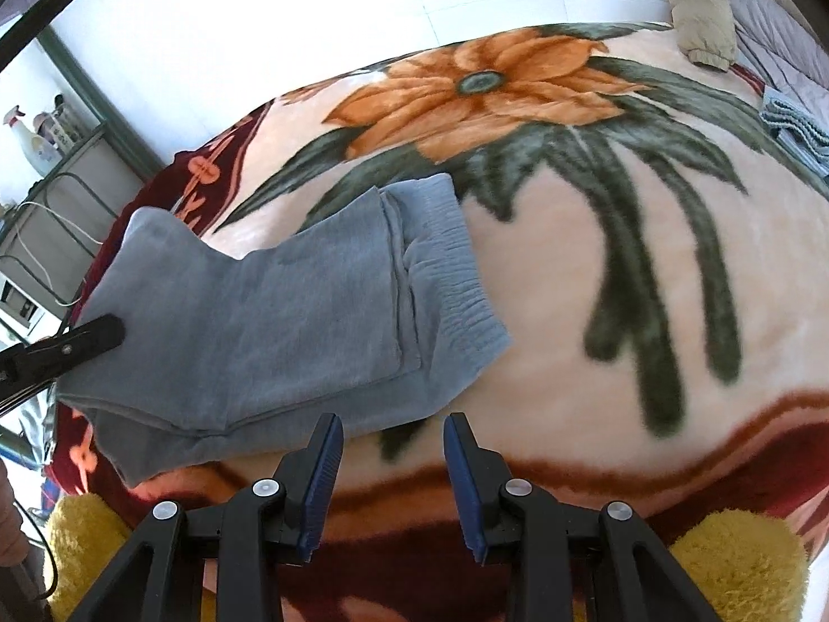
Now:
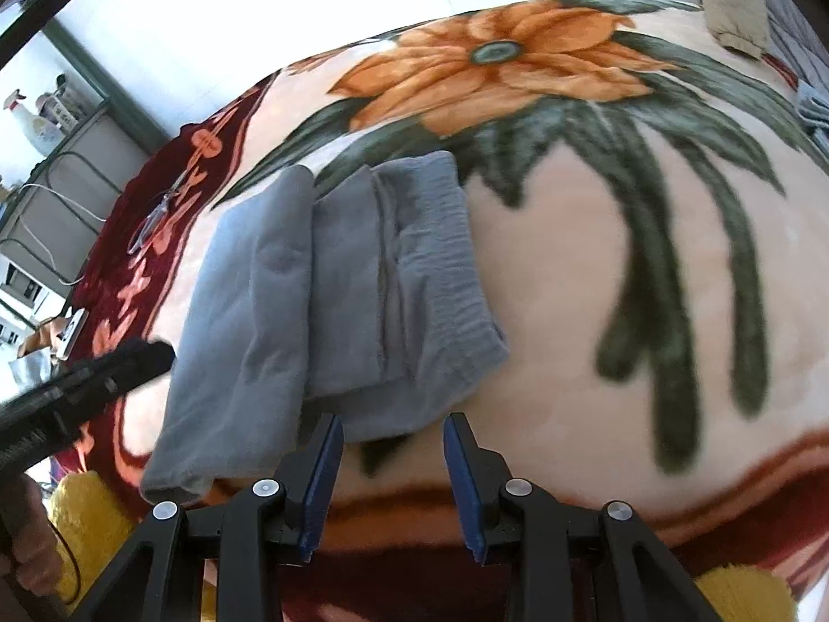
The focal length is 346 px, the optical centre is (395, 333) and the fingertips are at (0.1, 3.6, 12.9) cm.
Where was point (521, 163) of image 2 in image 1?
[509, 183]
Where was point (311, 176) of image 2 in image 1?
[314, 200]
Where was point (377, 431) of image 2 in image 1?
[396, 418]
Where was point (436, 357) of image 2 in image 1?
[447, 347]
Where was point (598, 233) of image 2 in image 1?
[580, 239]
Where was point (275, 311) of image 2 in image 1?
[293, 318]
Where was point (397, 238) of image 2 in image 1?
[406, 249]
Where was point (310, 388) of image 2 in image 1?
[331, 384]
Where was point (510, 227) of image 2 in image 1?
[503, 238]
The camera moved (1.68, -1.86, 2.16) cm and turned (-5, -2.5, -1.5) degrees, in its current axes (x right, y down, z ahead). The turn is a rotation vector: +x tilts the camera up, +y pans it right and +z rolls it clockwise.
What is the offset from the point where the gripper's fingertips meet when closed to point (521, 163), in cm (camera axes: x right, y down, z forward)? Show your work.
Same point in image 1: (509, 183)
Lens distortion: too large to triangulate
Depth ≈ 20.4 cm
Right of the camera ≈ 8.6 cm
Down from the camera ≈ -11.6 cm
Offset = (right, down, depth) - fingertips = (8.6, -11.6, 20.4) - (0.1, 3.6, 12.9) = (8.5, -15.2, 7.5) cm
Between the fingers? no
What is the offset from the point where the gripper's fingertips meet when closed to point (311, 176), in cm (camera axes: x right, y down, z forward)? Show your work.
Same point in image 1: (314, 200)
Lens distortion: too large to triangulate
Depth ≈ 22.5 cm
Right of the camera ≈ -6.1 cm
Down from the camera ≈ -11.3 cm
Offset = (right, down, depth) - fingertips = (-6.1, -11.3, 22.5) - (0.1, 3.6, 12.9) = (-6.2, -14.9, 9.6) cm
Between the fingers? no
